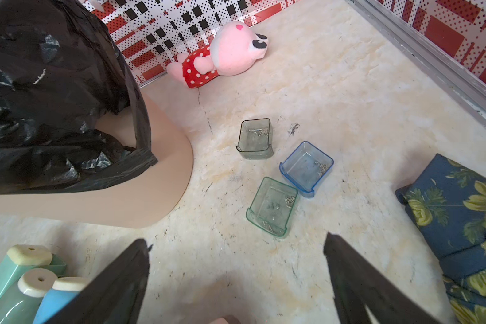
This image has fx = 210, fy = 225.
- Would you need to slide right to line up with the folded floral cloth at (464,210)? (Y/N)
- Y
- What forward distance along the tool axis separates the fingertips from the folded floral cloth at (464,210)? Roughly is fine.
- About 8 cm.
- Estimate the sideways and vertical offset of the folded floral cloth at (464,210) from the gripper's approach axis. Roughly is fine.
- 21 cm right, then 5 cm down.
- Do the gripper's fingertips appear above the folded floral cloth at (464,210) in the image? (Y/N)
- N.
